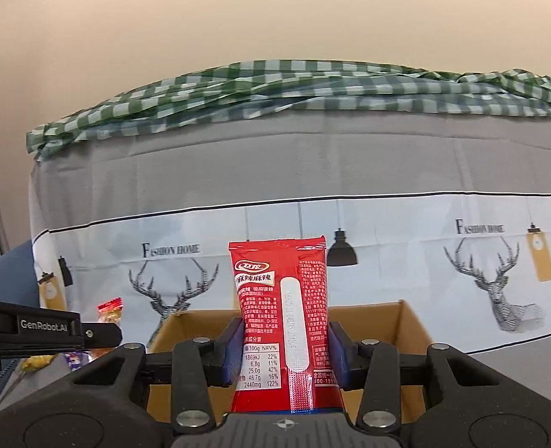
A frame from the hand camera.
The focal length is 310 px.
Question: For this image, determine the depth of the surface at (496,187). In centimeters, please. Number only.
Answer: 55.6

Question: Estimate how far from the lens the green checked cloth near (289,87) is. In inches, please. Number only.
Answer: 22.8

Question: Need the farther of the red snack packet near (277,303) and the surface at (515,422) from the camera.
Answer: red snack packet near (277,303)

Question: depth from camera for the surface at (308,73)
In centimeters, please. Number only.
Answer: 60.9

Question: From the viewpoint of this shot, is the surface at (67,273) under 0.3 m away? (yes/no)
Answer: no

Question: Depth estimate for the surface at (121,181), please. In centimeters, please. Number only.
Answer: 59.5

